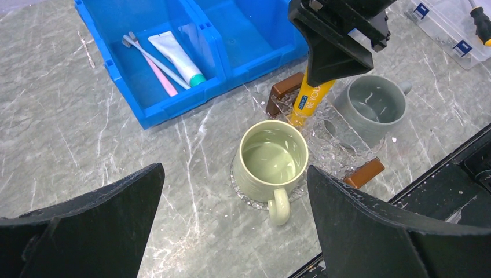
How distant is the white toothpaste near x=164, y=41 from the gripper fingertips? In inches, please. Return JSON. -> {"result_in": 16.3}
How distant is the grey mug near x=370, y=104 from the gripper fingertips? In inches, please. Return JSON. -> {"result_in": 14.9}
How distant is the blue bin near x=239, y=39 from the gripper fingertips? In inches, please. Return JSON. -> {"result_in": 16.9}
